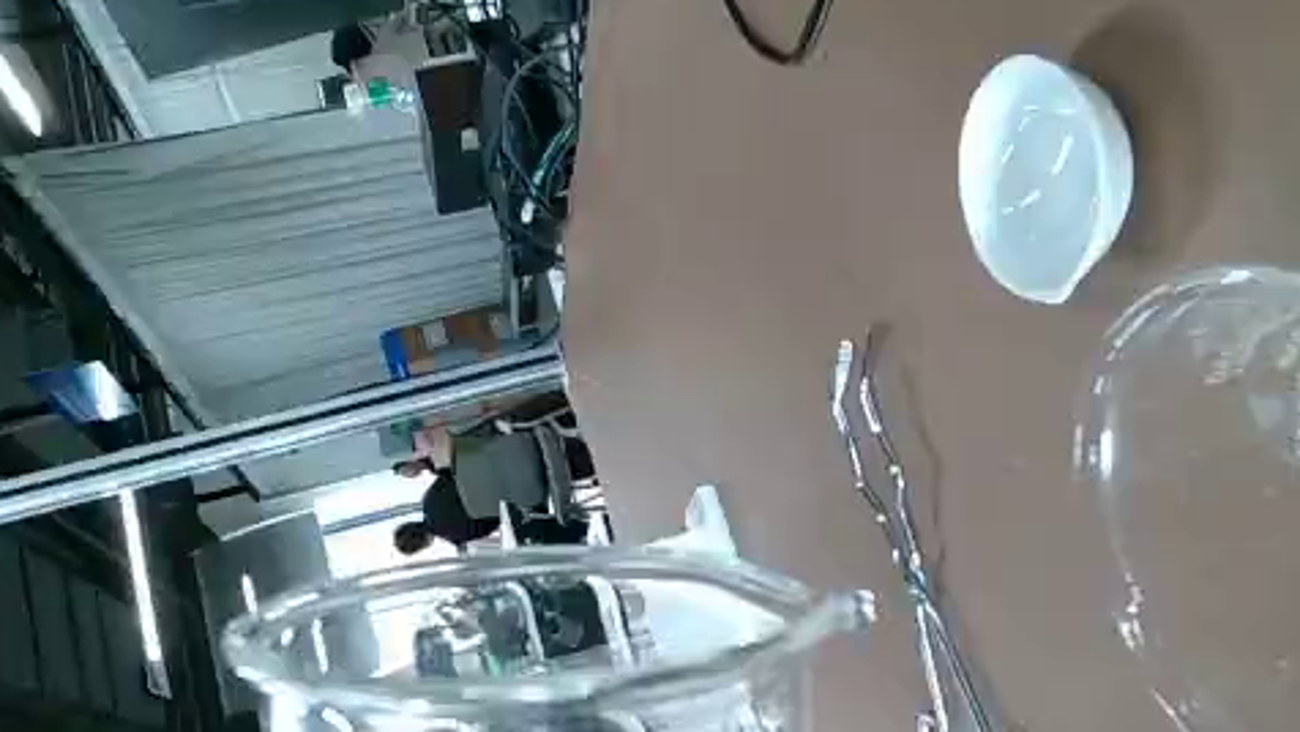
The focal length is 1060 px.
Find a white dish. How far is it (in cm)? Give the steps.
Location: (1044, 154)
Opposite edges: (1046, 61), (1046, 301)
Span in pixels = 301 - 61 = 240 px
Physical span ≈ 6.4 cm
Depth = focal length × physical span / span in pixels = 1060 × 6.4 / 240 = 28.3 cm
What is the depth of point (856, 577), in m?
0.567
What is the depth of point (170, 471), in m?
1.275
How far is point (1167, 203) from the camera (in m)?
0.280
